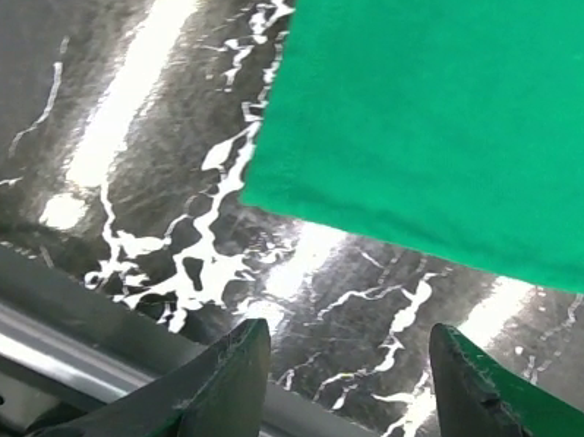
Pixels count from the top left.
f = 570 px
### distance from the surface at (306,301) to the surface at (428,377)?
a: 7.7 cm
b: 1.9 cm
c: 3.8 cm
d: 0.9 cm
a: 7.7 cm

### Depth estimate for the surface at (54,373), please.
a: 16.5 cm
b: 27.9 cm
b: 27.9 cm

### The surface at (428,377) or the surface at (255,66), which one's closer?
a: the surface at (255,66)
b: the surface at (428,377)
a: the surface at (255,66)

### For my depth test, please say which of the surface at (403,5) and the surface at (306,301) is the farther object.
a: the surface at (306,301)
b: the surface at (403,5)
a: the surface at (306,301)

